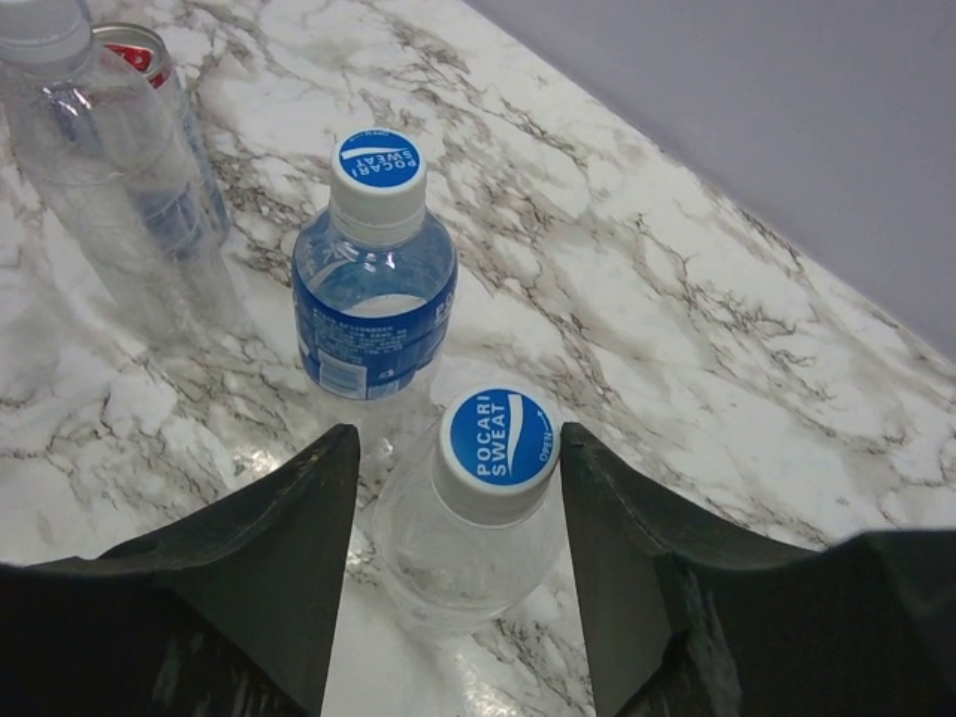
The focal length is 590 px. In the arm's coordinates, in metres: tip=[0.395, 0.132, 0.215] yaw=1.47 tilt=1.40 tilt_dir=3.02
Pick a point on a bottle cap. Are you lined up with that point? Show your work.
Bottle cap: pixel (41, 30)
Going straight down, the gripper lands at: (458, 439)
Error right in the image ≈ -0.145 m
Error up in the image ≈ 0.138 m
Image right, in the arm's axes = (cos(yaw), sin(yaw)) = (cos(1.47), sin(1.47)) = (0.101, 0.995)
Image up, in the arm's axes = (-sin(yaw), cos(yaw)) = (-0.995, 0.101)
Move = error right · image right + error up · image up = -0.145 · (0.101, 0.995) + 0.138 · (-0.995, 0.101) = (-0.152, -0.130) m
New position = tip + move = (0.395, 0.132) + (-0.152, -0.130) = (0.243, 0.002) m
Distance to move = √((-0.152)² + (-0.130)²) = 0.200 m
Lined up (within 0.02 m)? 0.200 ≥ 0.02, so no
